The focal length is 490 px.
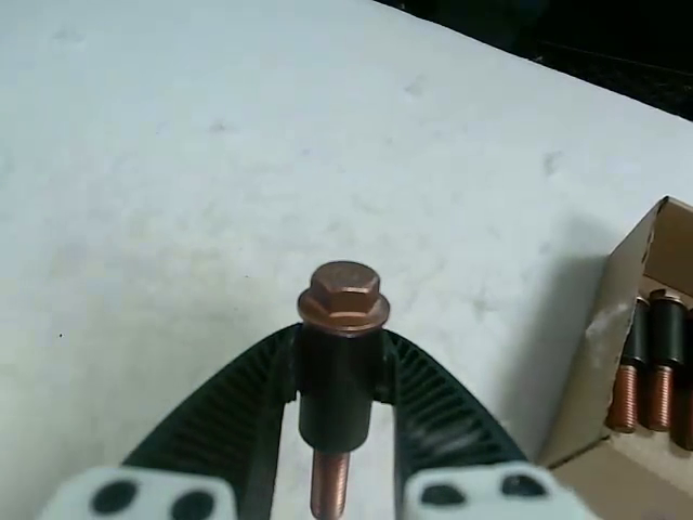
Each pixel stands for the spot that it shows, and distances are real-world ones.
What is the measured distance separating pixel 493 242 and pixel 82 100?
26.6cm

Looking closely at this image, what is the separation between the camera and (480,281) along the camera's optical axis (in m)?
0.262

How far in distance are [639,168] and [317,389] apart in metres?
0.314

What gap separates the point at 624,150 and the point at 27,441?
1.258 ft

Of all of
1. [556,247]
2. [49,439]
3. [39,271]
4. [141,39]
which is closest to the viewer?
[49,439]

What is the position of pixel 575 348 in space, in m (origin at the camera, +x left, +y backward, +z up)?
(-0.116, -0.245, -0.047)

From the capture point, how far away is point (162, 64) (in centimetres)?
34.2

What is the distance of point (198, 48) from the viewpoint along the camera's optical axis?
0.358m

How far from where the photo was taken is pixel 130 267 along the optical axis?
0.242 meters

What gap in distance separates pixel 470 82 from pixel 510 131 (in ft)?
0.187

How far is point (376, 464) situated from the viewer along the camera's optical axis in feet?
0.659

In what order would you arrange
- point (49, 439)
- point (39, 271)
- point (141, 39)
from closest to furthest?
point (49, 439) < point (39, 271) < point (141, 39)

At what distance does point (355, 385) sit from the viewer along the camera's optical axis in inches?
4.71

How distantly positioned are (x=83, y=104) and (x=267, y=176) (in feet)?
0.418

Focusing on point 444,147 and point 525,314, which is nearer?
point 525,314

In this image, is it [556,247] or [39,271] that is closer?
[39,271]

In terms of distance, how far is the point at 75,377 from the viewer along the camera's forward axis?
0.677ft

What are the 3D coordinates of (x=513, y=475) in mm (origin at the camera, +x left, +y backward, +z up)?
(-28, -79, -35)

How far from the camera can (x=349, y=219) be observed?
0.277m

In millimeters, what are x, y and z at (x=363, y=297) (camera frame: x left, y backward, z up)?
(-5, -115, -10)

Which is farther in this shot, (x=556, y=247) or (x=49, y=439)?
(x=556, y=247)

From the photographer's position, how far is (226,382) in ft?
0.346

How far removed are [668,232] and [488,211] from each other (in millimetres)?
91
